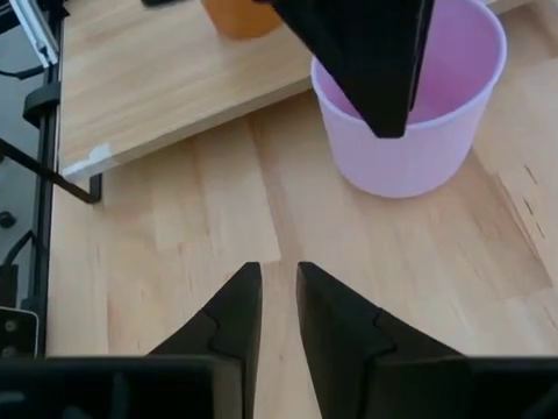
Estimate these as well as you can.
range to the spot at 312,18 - 114 millimeters
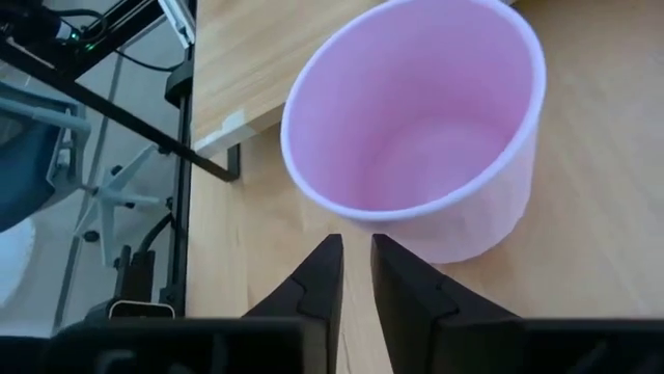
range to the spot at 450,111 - 155 millimeters
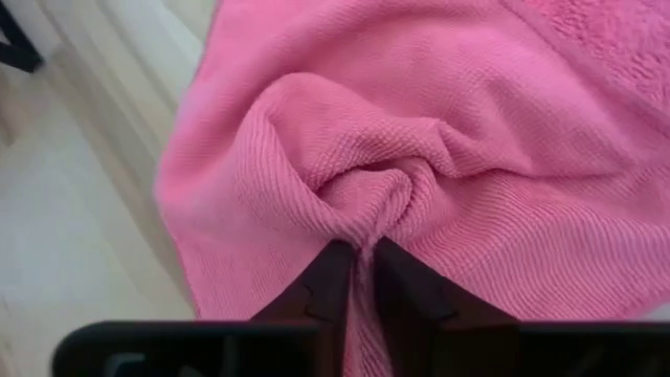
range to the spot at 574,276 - 122 millimeters
